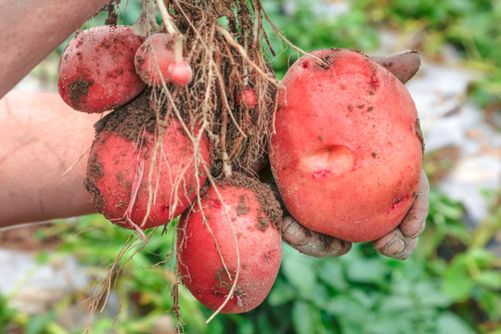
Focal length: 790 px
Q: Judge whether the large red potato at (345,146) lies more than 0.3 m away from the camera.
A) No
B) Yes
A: B) Yes
